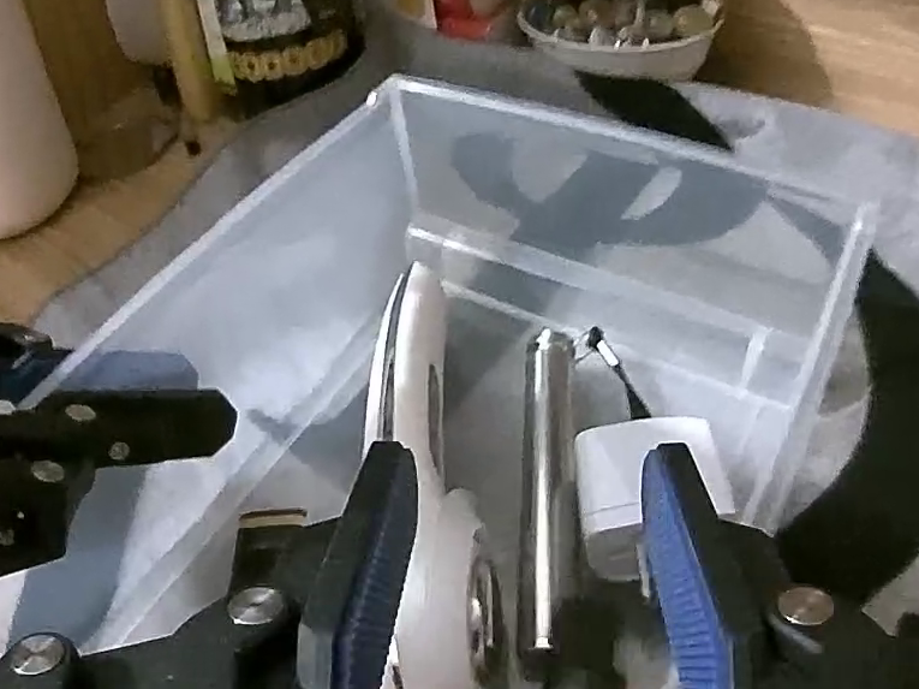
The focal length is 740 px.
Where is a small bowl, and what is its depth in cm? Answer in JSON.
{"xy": [660, 61], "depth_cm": 34.4}
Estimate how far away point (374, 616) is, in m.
0.082
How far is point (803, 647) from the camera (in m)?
0.070
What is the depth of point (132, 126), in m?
0.428
